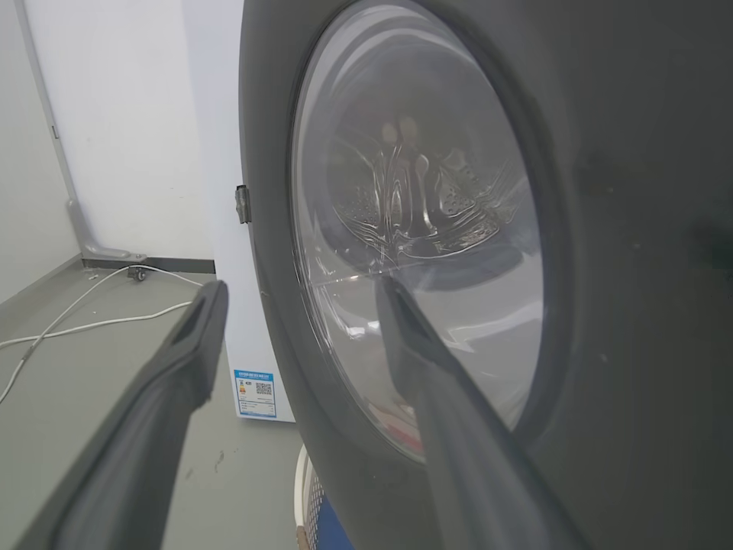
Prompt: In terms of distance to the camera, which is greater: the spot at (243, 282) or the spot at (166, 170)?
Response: the spot at (166, 170)

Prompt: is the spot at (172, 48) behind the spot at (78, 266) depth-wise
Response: no

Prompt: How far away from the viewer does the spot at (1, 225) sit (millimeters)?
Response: about 811 millimetres

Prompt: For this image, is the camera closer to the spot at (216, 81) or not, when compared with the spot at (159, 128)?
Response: yes

